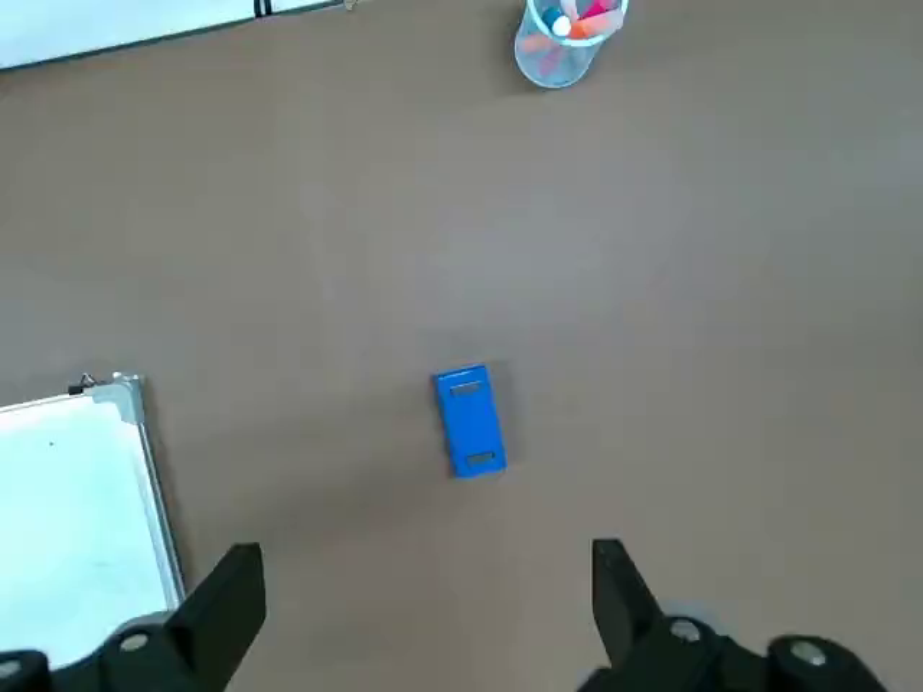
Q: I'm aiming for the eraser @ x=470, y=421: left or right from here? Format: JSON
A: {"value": "right"}
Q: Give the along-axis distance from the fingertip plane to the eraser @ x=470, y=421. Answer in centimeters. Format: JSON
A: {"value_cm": 39.8}
